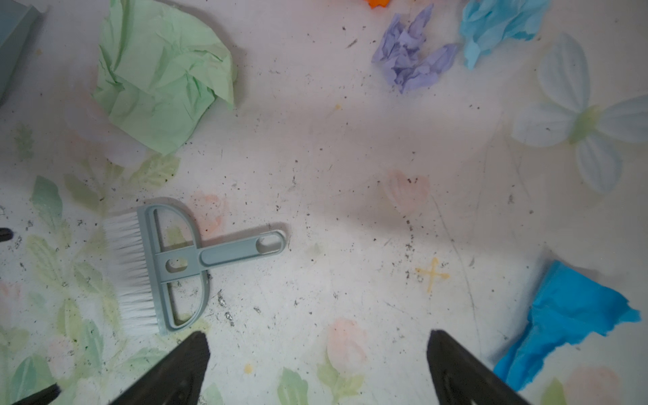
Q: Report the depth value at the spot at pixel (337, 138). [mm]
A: Roughly 190mm from the viewpoint.
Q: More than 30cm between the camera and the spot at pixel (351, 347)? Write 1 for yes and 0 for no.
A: 0
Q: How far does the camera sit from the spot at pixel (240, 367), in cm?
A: Around 19.9cm.
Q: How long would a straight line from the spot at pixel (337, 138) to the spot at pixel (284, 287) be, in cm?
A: Around 12.7cm, point to point.
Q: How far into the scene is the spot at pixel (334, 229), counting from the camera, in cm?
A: About 19.0cm from the camera.
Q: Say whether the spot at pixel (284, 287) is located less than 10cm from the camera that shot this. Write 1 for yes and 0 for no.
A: 0
